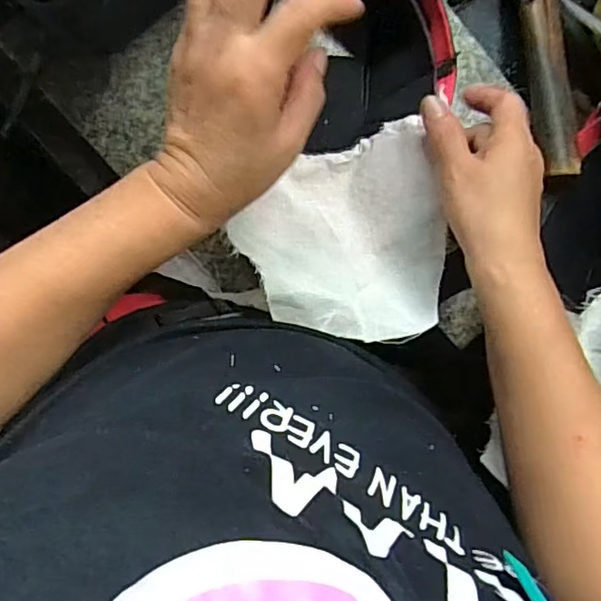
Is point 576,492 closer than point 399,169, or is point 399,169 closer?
point 576,492

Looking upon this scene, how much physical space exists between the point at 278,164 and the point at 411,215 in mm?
137

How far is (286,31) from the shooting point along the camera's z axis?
0.269m

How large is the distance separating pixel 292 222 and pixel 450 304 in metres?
0.145

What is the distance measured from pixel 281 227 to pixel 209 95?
0.134 metres

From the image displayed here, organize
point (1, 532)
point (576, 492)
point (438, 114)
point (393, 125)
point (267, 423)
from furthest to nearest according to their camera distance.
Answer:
1. point (393, 125)
2. point (438, 114)
3. point (576, 492)
4. point (267, 423)
5. point (1, 532)

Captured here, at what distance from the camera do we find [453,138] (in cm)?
36.4

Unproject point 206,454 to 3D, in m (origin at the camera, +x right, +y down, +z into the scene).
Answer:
(-0.034, 0.056, 0.207)

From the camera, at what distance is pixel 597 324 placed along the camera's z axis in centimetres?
37.2

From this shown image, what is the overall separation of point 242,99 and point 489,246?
0.166m

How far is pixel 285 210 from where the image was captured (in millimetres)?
412

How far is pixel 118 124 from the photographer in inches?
16.53

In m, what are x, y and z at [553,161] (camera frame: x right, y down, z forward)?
(0.186, -0.103, 0.439)

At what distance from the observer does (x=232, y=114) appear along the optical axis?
276 mm

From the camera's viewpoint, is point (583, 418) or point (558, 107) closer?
point (583, 418)

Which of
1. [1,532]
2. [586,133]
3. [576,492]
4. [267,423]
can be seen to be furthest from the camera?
[586,133]

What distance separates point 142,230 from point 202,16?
107mm

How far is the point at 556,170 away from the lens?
17.28 inches

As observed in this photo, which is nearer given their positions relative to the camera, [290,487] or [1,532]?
[1,532]

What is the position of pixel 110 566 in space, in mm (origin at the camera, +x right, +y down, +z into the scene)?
(-51, 71, 150)

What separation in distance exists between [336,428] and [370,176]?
20.7cm

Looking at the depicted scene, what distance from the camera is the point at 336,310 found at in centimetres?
37.0

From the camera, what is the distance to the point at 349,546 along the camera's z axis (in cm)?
20.1
